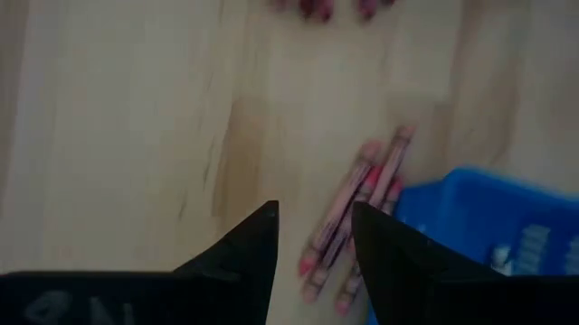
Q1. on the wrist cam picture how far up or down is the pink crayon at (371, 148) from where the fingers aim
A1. Just 0.3 centimeters up.

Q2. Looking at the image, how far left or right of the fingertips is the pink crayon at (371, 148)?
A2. Should be 3.8 centimeters to the right.

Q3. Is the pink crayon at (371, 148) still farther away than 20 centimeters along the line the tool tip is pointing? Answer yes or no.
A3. No

